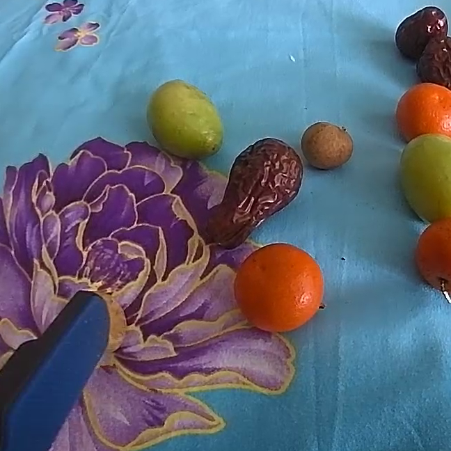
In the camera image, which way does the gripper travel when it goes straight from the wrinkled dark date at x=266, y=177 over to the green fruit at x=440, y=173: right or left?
right

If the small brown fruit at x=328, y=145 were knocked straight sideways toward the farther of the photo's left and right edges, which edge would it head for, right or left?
left

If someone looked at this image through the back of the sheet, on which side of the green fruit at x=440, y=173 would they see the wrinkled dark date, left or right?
right

